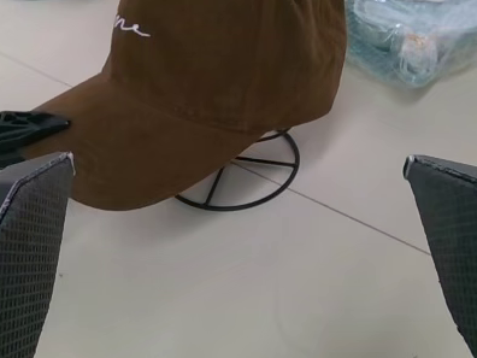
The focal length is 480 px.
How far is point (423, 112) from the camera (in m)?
0.44
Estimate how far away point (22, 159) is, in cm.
29.8
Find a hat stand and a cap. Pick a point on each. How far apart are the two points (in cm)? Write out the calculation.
Hat stand: at (269, 197), depth ≈ 38.1 cm
Cap: at (229, 42), depth ≈ 29.0 cm
Offset across the image ≈ 11.4 cm
Depth offset = 38.1 − 29.0 = 9.1 cm
Total distance = √(offset across the image² + depth offset²) = √(11.4² + 9.1²) = 14.6 cm
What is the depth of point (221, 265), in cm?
33.7
